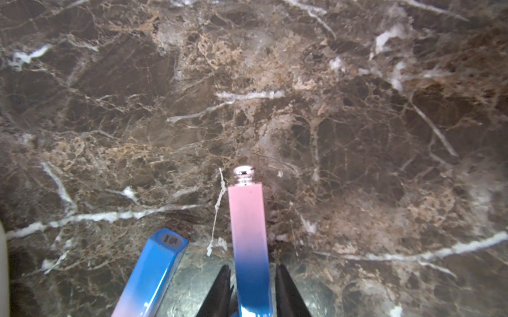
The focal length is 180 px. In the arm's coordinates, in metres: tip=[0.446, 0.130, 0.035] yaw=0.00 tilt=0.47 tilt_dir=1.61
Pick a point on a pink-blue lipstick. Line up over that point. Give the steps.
Pink-blue lipstick: at (248, 219)
Where the gripper would land: (253, 255)
Gap right in the image: about -0.003 m
Gap up in the image: about 0.018 m
Image right, in the arm's axes = (cos(yaw), sin(yaw)) = (cos(0.00), sin(0.00)) = (1.000, 0.000)
Image up, in the arm's axes = (-sin(yaw), cos(yaw)) = (0.000, 1.000)
Move = gap right * image right + gap up * image up = -0.003 * (1.000, 0.000) + 0.018 * (0.000, 1.000) = (-0.003, 0.018) m
Goal = tip + move = (0.446, 0.130) + (-0.003, 0.018) = (0.443, 0.148) m
Length of the move = sqrt((-0.003)^2 + 0.018^2) = 0.018 m
Already lined up (within 0.02 m)? 0.018 < 0.02, so yes
